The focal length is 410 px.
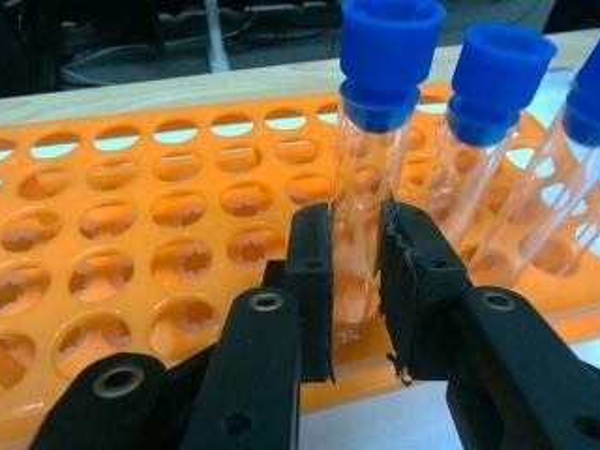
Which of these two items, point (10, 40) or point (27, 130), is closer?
point (27, 130)

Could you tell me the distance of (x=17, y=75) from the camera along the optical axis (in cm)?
118.2

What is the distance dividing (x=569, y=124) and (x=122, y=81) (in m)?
1.66

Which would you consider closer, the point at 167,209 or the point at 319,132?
the point at 167,209

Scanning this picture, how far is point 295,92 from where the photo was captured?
12.56 inches

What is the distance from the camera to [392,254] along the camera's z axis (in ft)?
0.27

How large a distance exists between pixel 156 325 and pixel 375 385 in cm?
6.5

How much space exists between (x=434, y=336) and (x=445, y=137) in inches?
1.48

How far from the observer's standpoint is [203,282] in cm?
11.8

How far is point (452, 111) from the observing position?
2.81 inches

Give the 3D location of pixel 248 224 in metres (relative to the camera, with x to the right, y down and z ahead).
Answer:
(-0.016, 0.000, 0.133)

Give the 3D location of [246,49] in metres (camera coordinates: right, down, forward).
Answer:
(-0.217, -0.719, 1.677)

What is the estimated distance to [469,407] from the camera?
6.6 centimetres

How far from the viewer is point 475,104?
0.233ft

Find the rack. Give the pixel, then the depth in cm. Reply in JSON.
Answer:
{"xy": [109, 225], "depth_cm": 13.7}

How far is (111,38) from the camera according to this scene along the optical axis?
1.68 meters

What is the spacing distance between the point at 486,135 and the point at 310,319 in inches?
1.83

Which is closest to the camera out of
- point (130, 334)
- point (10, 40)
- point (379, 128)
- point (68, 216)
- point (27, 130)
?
point (379, 128)
